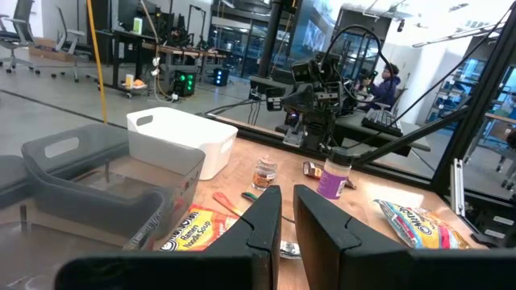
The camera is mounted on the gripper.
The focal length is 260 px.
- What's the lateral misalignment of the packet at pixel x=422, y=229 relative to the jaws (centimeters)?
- Right by 25cm.
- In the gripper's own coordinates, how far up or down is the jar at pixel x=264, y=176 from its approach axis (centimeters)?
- Down by 17cm.
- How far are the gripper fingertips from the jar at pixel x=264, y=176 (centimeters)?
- About 39cm.
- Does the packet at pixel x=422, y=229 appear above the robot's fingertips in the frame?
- No.
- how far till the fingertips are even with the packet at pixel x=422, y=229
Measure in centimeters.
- About 25cm.
